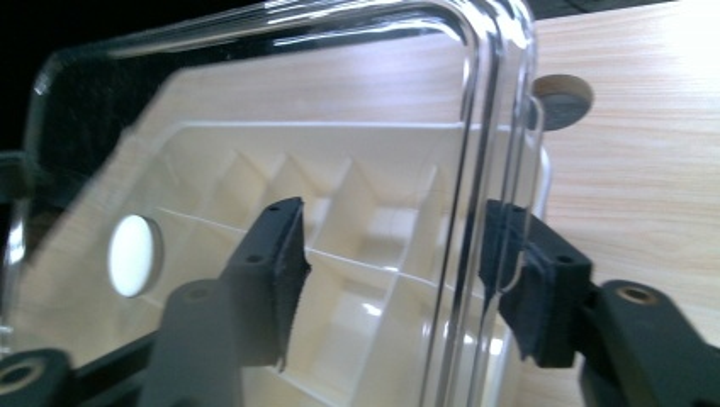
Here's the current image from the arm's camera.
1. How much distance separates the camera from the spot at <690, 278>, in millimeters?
165 millimeters
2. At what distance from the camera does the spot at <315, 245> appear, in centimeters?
21.0 centimeters
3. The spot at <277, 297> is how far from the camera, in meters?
0.077 meters
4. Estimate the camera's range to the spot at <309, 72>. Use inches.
15.7 inches
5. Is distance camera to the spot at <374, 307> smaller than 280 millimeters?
yes
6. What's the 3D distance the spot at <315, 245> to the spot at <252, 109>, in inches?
10.3 inches
